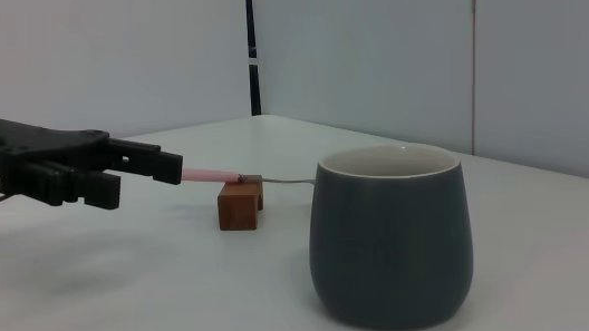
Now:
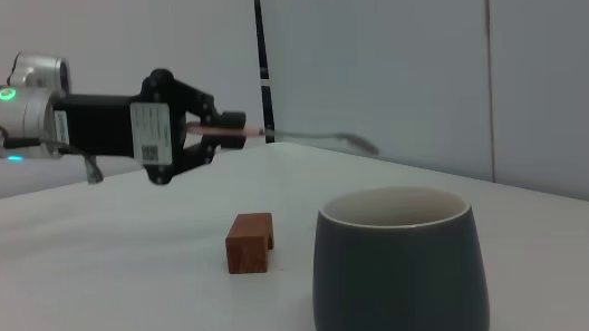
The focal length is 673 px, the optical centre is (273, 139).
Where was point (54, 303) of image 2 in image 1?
[52, 252]
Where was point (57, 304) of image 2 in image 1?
[55, 253]
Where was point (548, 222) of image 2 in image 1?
[524, 191]
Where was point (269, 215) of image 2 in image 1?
[259, 177]
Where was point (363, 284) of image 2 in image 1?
[359, 229]
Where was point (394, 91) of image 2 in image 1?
[380, 67]
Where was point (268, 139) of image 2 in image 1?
[254, 112]
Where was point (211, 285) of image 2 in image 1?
[205, 239]
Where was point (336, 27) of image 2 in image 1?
[325, 2]
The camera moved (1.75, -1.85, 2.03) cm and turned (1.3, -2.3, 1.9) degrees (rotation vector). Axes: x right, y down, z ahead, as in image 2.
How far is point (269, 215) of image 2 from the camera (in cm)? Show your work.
Same point in image 1: (259, 177)
Lens distortion: small
With the camera's turn undone = (259, 177) rotated by (-1.3, 2.3, -1.9) degrees = (288, 192)
Parallax in y = 192 − 215 = -23 px
Pixels from centre = 192 − 139 = 53 px
Depth = (focal length × move down − pixels from centre × move ahead) / parallax = (673 × (-1.85) − 53 × 2.03) / (-23) = (-1245.05 − 107.59) / (-23) = -1352.64 / (-23) = 58.8 cm
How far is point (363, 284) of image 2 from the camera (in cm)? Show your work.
Same point in image 1: (359, 229)
Lens distortion: small
With the camera's turn undone = (359, 229) rotated by (-1.3, 2.3, -1.9) degrees = (390, 242)
Parallax in y = 242 − 284 = -42 px
Pixels from centre = 242 − 139 = 103 px
Depth = (focal length × move down − pixels from centre × move ahead) / parallax = (673 × (-1.85) − 103 × 2.03) / (-42) = (-1245.05 − 209.09) / (-42) = -1454.14 / (-42) = 34.6 cm
